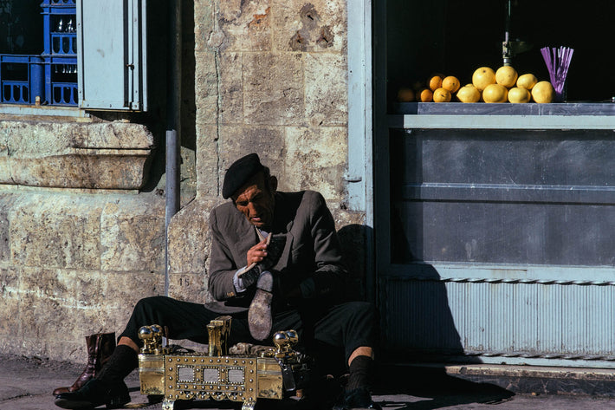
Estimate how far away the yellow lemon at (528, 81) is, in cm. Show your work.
Endpoints: (516, 81), (537, 81)
Actual size ≈ 11.5 cm
Size in pixels = 537 - 516 = 21 px
Focal length ≈ 1880 px
Distance = focal length × actual size / size in pixels = 1880 × 11.5 / 21 = 1029.5 cm
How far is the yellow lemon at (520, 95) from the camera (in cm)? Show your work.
Endpoints: (507, 95), (530, 95)
Actual size ≈ 12.5 cm
Size in pixels = 530 - 507 = 23 px
Distance = focal length × actual size / size in pixels = 1880 × 12.5 / 23 = 1021.7 cm
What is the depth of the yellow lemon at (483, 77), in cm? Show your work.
Endpoints: (481, 67), (481, 91)
Actual size ≈ 13.2 cm
Size in pixels = 91 - 67 = 24 px
Distance = focal length × actual size / size in pixels = 1880 × 13.2 / 24 = 1034.0 cm
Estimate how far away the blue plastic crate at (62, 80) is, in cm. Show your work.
Endpoints: (59, 55), (61, 106)
Actual size ≈ 32.0 cm
Size in pixels = √((61 - 59)² + (106 - 55)²) = 51 px
Distance = focal length × actual size / size in pixels = 1880 × 32.0 / 51 = 1179.6 cm
